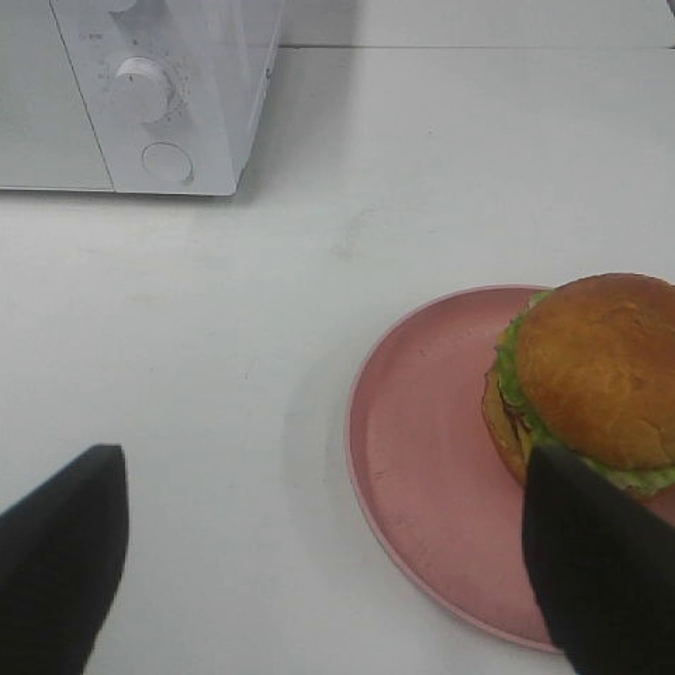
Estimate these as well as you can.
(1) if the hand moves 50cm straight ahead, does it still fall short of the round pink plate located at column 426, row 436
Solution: No
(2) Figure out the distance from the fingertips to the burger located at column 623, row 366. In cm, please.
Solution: 23.4
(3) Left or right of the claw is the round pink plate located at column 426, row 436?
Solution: right
